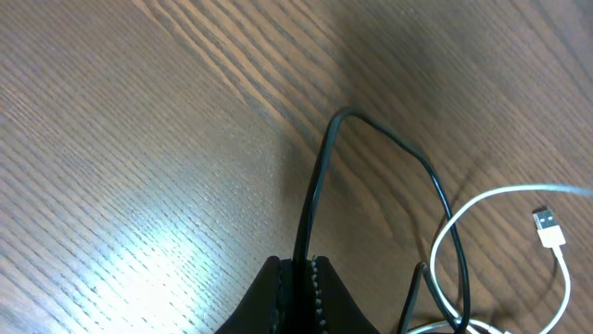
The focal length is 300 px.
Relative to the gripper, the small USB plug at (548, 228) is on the right.
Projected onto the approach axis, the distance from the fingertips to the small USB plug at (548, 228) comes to 115 mm.
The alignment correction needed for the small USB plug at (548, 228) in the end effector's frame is 193 mm to the right and 71 mm down.
